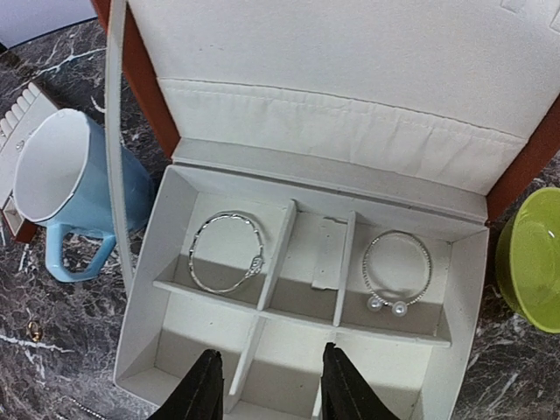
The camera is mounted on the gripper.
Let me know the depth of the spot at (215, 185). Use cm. Depth: 22.4 cm.
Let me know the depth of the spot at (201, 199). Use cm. Depth: 25.2 cm.
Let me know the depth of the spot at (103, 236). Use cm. Depth: 21.9 cm.
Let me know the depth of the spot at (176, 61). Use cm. Depth: 14.7 cm.
